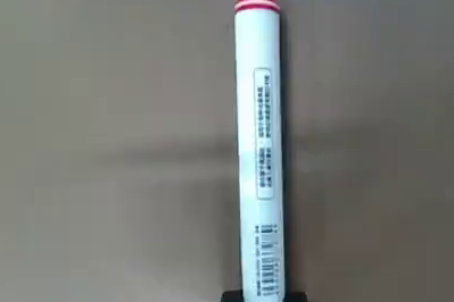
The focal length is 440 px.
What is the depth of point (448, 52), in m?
0.147
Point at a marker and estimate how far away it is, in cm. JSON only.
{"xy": [257, 9], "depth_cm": 14.2}
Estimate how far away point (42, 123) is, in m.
0.174
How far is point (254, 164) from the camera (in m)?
0.142
